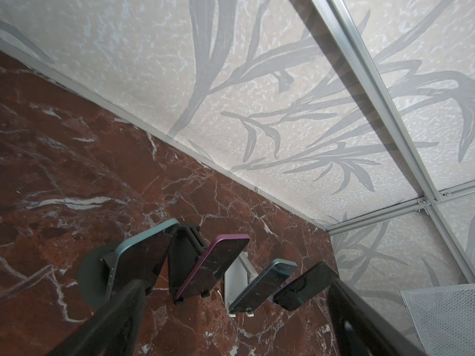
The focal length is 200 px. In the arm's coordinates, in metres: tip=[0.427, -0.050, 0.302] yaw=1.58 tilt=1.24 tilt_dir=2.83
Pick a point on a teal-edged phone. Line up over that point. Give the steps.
Teal-edged phone: pixel (140, 259)
Spot straight below the gripper: (87, 326)
Gap right in the picture: about 0.001 m
Gap up in the picture: about 0.049 m
Picture right, in the arm's axes = (cos(yaw), sin(yaw)) = (cos(1.58), sin(1.58)) = (-0.009, 1.000)
Picture up, in the arm's axes = (-sin(yaw), cos(yaw)) = (-1.000, -0.009)
Move = gap right * picture right + gap up * picture up = 0.001 * (-0.009, 1.000) + 0.049 * (-1.000, -0.009) = (-0.049, 0.001) m
New position = tip + move = (0.427, -0.050) + (-0.049, 0.001) = (0.378, -0.049) m
Length of the move = sqrt((-0.049)^2 + 0.001^2) = 0.049 m
Lined up before the move (within 0.02 m)? 0.049 >= 0.02, so no
